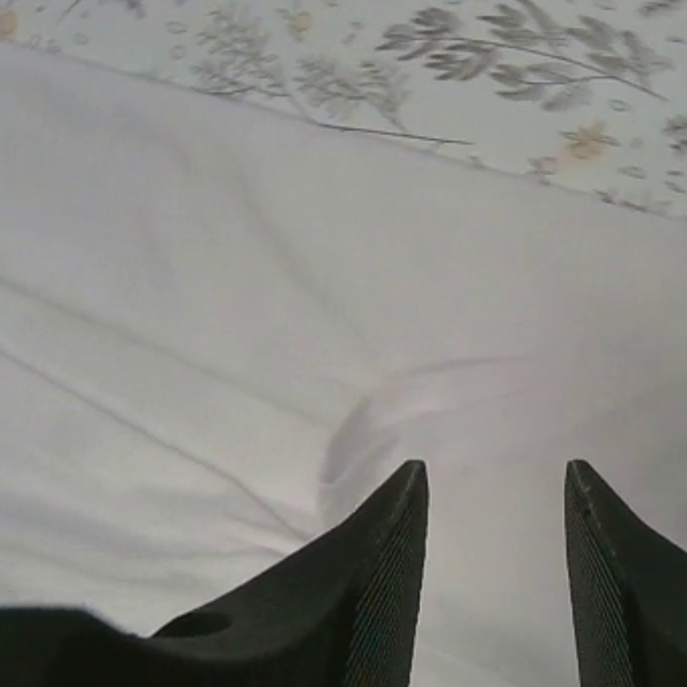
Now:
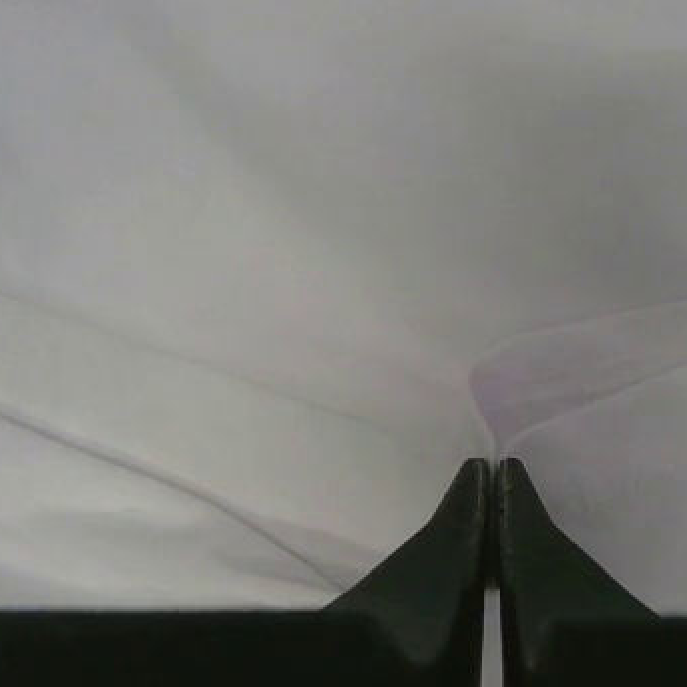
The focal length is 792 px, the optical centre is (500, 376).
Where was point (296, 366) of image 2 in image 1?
[295, 392]
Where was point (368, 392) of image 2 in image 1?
[333, 409]
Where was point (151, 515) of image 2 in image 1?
[196, 488]
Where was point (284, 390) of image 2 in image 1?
[286, 407]
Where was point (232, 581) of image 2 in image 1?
[237, 535]
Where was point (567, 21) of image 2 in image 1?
[458, 200]
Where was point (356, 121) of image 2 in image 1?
[345, 251]
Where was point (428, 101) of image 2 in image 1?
[384, 241]
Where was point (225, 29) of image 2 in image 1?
[285, 200]
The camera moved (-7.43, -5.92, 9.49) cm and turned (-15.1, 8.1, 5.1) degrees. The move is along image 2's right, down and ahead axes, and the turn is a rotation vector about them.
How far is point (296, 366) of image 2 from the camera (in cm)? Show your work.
In image 1: (295, 392)
Lens distortion: small
Without the rotation = (295, 392) rotated by (15.1, -8.1, -5.1) degrees = (155, 200)
Disparity in y = 200 − 366 = -166 px
Pixels from centre = 200 − 376 = -176 px
Depth = (focal length × move down − pixels from centre × move ahead) ÷ disparity = (792 × (-5.92) − (-176) × 9.49) ÷ (-166) = (-4688.64 − (-1670.24)) ÷ (-166) = -3018.4 ÷ (-166) = 18.2 cm
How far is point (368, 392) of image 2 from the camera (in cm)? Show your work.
In image 1: (333, 409)
Lens distortion: small
Without the rotation = (333, 409) rotated by (15.1, -8.1, -5.1) degrees = (200, 215)
Disparity in y = 215 − 392 = -177 px
Pixels from centre = 215 − 376 = -161 px
Depth = (focal length × move down − pixels from centre × move ahead) ÷ disparity = (792 × (-5.92) − (-161) × 9.49) ÷ (-177) = (-4688.64 − (-1527.89)) ÷ (-177) = -3160.75 ÷ (-177) = 17.9 cm
